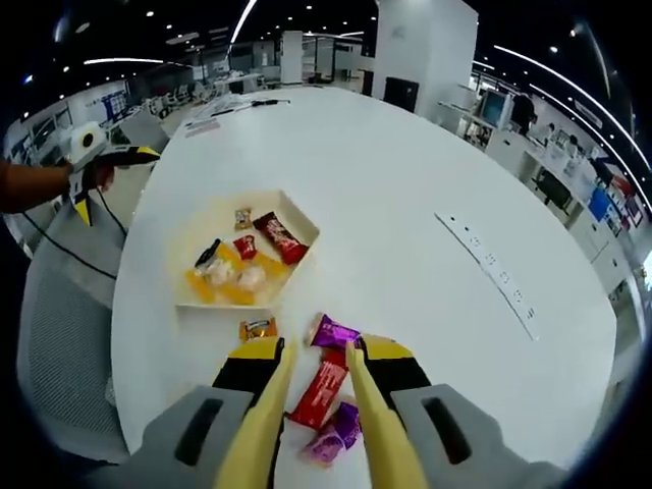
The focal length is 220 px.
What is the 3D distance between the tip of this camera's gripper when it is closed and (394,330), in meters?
0.121

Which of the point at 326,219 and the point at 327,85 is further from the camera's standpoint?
the point at 327,85

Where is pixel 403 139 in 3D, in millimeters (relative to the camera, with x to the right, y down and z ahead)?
(266, -353, 613)

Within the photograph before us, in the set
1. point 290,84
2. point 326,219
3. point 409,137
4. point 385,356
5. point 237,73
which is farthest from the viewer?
point 290,84

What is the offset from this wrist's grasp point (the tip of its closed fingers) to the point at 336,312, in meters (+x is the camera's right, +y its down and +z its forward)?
(0.004, 0.019, 0.107)

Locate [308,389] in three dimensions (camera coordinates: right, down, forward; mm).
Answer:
(-14, 133, 167)

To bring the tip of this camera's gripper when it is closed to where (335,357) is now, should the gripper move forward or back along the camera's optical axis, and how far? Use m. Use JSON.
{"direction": "forward", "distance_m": 0.063}

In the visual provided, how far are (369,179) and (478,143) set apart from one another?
3293 mm

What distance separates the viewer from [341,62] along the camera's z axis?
14.655 ft

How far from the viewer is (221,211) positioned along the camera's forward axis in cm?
32.4

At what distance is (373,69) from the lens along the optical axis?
240.5cm

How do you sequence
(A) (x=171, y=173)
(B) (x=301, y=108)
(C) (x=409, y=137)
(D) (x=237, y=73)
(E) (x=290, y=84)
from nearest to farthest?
(A) (x=171, y=173), (C) (x=409, y=137), (B) (x=301, y=108), (D) (x=237, y=73), (E) (x=290, y=84)

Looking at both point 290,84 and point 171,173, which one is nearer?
point 171,173

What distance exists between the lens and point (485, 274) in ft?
0.885

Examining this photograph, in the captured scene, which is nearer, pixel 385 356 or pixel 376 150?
pixel 385 356

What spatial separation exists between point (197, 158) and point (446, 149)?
0.795m

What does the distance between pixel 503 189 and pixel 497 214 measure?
19.1 centimetres

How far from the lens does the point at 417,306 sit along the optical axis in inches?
9.41

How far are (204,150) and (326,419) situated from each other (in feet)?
2.266

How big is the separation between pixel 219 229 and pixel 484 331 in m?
0.409

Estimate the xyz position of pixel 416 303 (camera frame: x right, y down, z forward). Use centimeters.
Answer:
(11.4, 7.0, 24.2)

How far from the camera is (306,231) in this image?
0.286m

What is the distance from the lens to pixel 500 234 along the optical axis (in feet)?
1.088

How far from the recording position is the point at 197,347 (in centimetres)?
19.3

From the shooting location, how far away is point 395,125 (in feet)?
2.335

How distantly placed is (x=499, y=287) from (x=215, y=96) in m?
6.047

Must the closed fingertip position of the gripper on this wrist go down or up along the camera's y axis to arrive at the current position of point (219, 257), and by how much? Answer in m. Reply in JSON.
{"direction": "up", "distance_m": 0.041}
